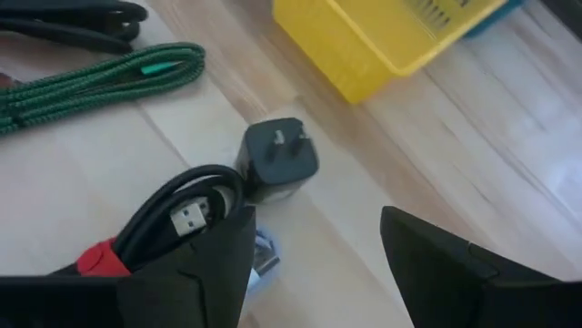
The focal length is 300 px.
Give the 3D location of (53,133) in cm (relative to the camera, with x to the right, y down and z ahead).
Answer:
(-12.4, -1.7, 15.2)

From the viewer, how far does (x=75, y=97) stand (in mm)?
151

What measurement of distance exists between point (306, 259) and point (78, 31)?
0.561 ft

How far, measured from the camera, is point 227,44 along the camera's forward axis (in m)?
0.204

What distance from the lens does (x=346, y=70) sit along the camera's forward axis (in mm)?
197

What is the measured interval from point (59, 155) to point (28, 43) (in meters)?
0.070

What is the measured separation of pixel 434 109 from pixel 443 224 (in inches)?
3.73

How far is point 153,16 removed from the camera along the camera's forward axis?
0.194 meters

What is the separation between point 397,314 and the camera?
17.3 centimetres

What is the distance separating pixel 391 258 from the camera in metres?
0.098

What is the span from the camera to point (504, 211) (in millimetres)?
226

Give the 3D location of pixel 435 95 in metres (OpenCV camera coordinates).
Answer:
(0.121, -0.060, 0.248)

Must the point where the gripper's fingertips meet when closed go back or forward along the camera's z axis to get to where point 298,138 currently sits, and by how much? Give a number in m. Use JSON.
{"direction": "forward", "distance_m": 0.036}

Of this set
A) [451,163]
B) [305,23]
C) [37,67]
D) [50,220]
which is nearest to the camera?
[50,220]

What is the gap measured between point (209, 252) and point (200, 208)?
0.264ft

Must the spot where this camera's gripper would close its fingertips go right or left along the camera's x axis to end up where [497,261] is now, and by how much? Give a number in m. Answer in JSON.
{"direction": "right", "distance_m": 0.035}

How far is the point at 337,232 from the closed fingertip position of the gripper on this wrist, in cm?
7.6

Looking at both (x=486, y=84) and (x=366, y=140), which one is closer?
(x=366, y=140)

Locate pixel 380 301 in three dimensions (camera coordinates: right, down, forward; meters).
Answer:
(0.052, 0.079, 0.173)

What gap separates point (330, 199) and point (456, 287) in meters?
0.122

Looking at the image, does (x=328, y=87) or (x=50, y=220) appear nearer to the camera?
(x=50, y=220)

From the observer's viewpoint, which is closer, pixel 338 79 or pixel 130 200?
pixel 130 200

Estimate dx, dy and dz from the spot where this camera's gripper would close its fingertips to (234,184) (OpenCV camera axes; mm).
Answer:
(-40, -9, 44)

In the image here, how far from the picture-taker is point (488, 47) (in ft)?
0.971

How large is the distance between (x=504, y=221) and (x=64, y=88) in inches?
11.71

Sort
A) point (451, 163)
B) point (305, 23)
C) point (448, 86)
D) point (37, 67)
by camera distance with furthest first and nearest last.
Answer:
1. point (448, 86)
2. point (451, 163)
3. point (305, 23)
4. point (37, 67)

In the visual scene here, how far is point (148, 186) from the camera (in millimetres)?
157
